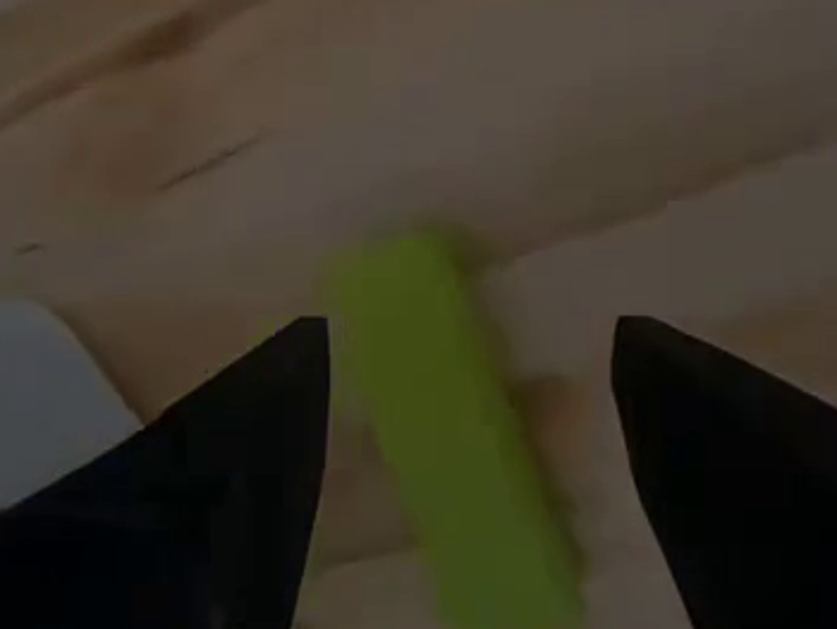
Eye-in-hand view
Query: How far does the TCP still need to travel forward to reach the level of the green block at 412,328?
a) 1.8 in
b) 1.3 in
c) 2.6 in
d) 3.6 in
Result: b
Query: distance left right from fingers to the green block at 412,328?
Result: left by 0.3 in
